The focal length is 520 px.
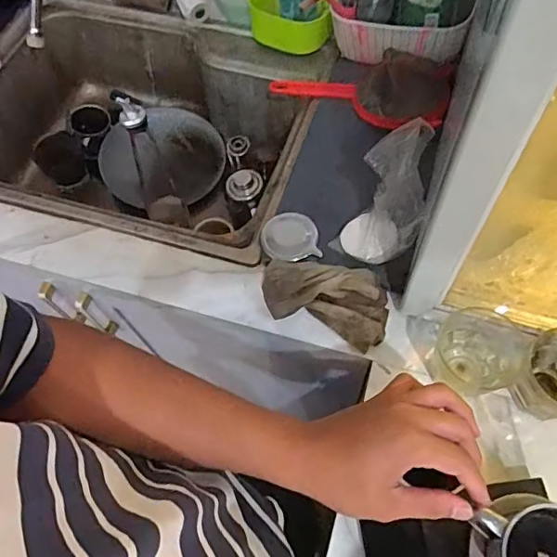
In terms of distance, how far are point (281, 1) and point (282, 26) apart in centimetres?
3.7

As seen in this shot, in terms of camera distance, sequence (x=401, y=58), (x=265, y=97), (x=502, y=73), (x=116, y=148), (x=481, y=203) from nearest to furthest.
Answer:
(x=502, y=73) → (x=481, y=203) → (x=401, y=58) → (x=265, y=97) → (x=116, y=148)

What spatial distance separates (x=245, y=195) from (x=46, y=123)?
411 millimetres

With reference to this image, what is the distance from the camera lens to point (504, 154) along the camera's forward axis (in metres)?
0.350

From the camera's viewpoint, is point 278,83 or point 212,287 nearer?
point 212,287

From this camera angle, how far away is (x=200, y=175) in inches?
39.85

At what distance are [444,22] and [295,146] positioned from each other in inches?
10.53

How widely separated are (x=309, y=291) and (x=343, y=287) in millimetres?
39

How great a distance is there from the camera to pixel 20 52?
905 millimetres

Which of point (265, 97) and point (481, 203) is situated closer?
point (481, 203)

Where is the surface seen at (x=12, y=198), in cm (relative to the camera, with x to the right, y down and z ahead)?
(-37.9, -11.4, 73.7)

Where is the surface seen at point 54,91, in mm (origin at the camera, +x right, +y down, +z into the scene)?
(-415, -346, 957)

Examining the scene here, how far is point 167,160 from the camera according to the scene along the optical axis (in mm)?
1021

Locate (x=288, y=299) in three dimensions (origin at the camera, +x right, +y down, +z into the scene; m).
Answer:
(0.011, 0.024, 0.597)

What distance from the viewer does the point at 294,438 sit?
0.386m

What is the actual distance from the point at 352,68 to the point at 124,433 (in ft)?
2.224

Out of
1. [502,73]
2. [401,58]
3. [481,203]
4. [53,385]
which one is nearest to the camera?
[502,73]

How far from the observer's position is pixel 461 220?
424mm

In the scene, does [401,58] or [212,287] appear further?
[401,58]

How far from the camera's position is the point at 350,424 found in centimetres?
38.8

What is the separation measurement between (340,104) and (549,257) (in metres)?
0.418

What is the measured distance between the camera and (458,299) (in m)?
0.557

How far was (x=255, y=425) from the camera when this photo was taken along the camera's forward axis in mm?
388
